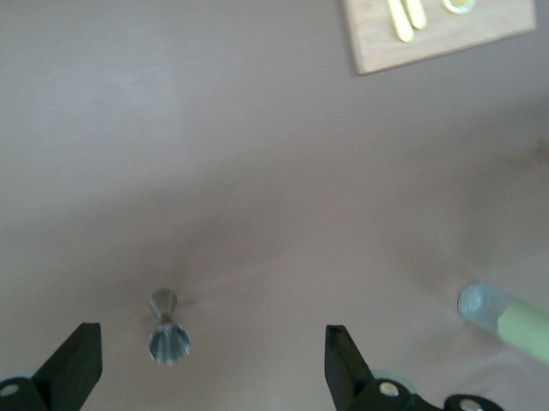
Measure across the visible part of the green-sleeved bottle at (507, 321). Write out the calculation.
Actual size ~ 7.0 cm
Endpoints: (500, 337), (520, 299)
Size in pixels = sqrt((520 - 500)**2 + (337 - 299)**2) = 43 px
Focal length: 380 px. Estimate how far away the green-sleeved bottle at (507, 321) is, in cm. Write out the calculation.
Depth = focal length * actual size / size in pixels = 380 * 7.0 / 43 = 61.9 cm
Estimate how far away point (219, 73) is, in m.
0.517
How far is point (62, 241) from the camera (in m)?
0.496
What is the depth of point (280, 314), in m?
0.595
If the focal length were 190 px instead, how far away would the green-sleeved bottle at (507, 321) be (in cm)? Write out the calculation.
Depth = focal length * actual size / size in pixels = 190 * 7.0 / 43 = 30.9 cm
